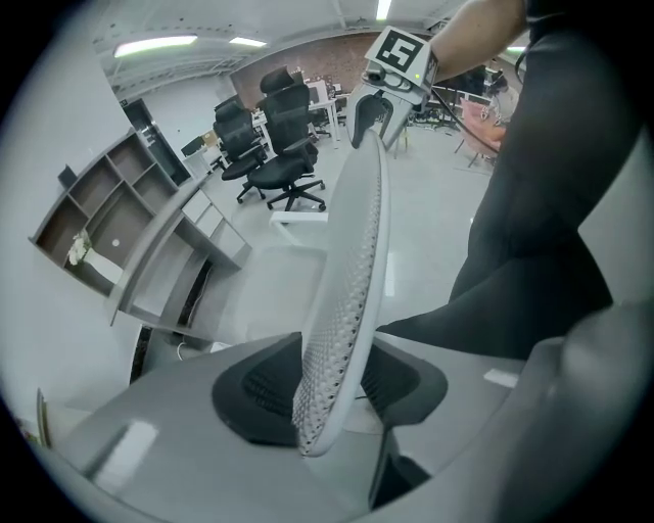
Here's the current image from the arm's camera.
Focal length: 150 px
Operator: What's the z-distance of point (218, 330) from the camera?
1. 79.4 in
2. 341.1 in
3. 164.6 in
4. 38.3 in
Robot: 4
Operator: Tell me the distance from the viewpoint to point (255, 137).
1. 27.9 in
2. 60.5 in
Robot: 2
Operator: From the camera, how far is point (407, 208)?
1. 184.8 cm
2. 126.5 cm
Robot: 2
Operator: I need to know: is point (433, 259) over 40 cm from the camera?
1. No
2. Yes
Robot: 2
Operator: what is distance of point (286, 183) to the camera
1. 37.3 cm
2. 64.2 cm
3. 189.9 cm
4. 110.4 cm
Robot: 4
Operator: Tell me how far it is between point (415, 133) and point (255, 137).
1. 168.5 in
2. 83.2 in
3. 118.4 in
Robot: 3
